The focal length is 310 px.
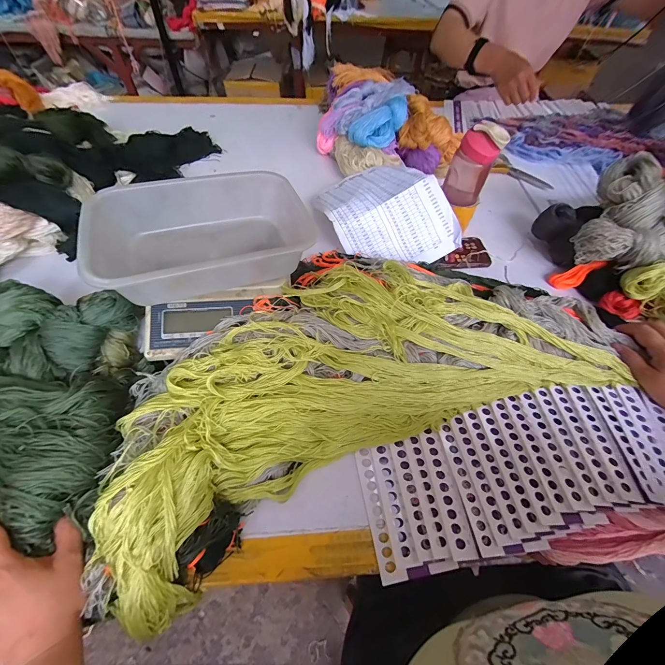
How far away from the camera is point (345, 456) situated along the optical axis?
0.396 m

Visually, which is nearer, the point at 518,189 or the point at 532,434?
the point at 532,434

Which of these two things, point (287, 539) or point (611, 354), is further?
point (611, 354)

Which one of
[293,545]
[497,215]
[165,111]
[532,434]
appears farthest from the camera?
[165,111]

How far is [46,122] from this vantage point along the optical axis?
673 millimetres

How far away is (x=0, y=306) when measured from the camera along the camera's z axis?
15.36 inches

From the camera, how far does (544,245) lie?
2.078ft

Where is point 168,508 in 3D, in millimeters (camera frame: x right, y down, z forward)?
(-164, 176, 310)

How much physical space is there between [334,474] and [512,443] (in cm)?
22.2

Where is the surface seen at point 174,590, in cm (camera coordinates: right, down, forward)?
(-15.7, 25.7, 30.9)

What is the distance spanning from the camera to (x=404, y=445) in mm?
392

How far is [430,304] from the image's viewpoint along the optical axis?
1.404 ft

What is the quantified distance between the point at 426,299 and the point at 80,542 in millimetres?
479

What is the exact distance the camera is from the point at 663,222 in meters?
0.508

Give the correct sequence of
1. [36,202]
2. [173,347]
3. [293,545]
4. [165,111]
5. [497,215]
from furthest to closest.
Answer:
1. [165,111]
2. [497,215]
3. [36,202]
4. [173,347]
5. [293,545]

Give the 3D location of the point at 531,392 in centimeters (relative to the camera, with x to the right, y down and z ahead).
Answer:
(26.9, 8.1, 41.7)

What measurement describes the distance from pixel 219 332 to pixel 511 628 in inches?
16.15

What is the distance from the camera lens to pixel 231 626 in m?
0.774

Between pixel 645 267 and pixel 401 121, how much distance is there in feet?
1.824

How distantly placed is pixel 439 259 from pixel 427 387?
304 mm

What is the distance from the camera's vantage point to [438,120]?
0.770m

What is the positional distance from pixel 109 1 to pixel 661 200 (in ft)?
8.490
